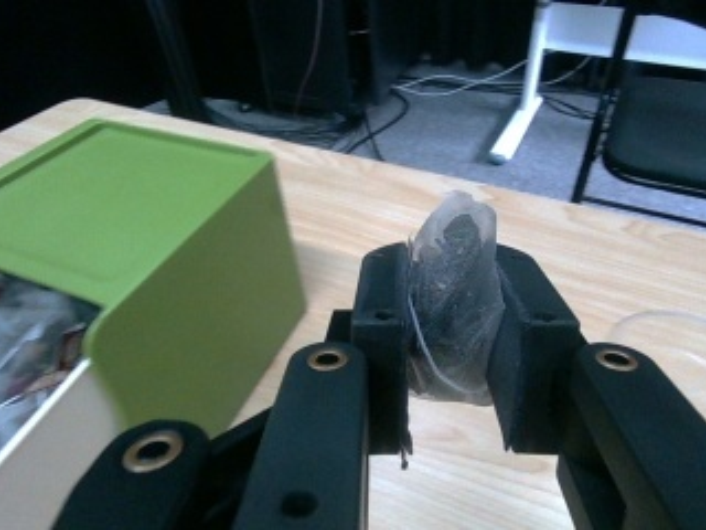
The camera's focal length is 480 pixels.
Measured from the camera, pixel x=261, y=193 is 26.4 centimeters away.
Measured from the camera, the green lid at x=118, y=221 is 23.9 centimeters away.
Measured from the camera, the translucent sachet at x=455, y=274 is 8.8 centimeters away.
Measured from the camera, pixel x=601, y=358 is 6.8 centimeters away.
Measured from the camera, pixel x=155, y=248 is 21.5 centimeters away.
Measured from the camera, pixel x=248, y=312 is 28.0 centimeters away.
